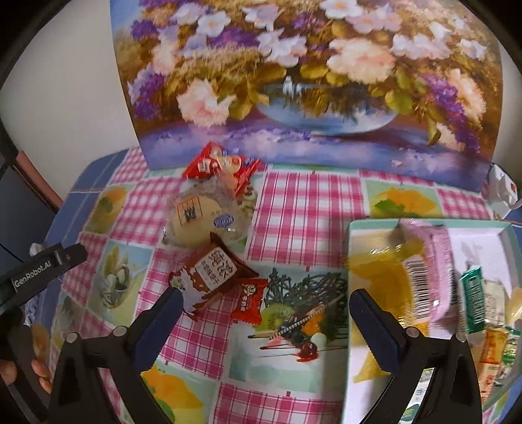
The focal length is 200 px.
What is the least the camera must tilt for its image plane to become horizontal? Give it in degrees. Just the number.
37
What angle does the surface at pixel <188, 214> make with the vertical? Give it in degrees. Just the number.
63
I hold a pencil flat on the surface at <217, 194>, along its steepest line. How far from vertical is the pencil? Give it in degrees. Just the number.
60
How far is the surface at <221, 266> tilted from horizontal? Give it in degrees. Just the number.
6
